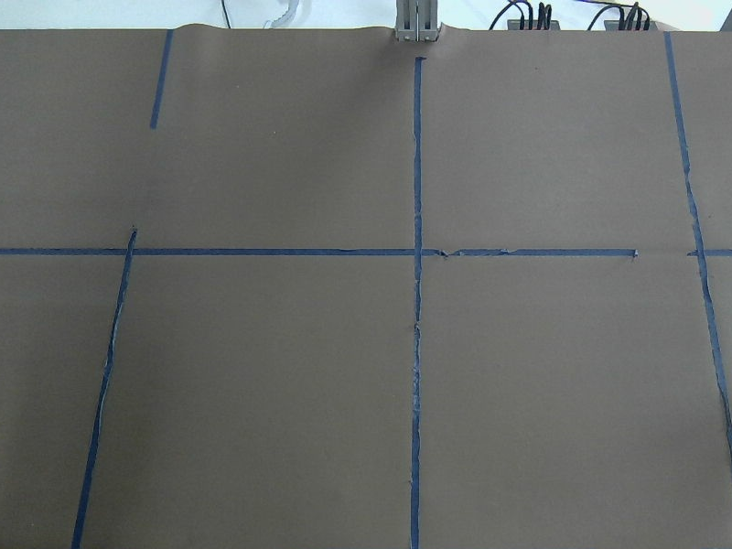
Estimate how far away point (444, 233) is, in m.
0.908
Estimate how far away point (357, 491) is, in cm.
78.3
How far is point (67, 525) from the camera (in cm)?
76.2
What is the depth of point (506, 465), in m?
0.793
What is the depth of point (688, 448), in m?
0.799
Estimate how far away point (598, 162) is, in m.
0.950
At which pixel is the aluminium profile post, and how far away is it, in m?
(415, 21), 0.993 m
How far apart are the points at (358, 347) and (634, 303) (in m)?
0.381
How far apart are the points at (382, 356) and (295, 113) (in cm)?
42.0
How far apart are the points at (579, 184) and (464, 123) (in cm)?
20.1
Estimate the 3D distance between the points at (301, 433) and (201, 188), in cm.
40.1
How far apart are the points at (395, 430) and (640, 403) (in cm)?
31.8
